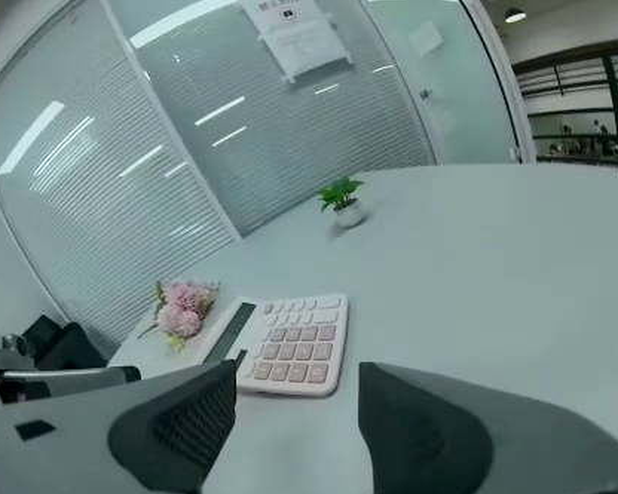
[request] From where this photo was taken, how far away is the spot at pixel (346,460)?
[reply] approximately 11.3cm
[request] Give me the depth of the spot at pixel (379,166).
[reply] approximately 110.8cm
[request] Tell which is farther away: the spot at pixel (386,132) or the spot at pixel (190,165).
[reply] the spot at pixel (386,132)
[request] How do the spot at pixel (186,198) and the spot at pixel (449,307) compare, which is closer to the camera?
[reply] the spot at pixel (449,307)
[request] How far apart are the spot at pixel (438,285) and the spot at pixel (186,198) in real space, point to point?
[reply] approximately 100.6cm
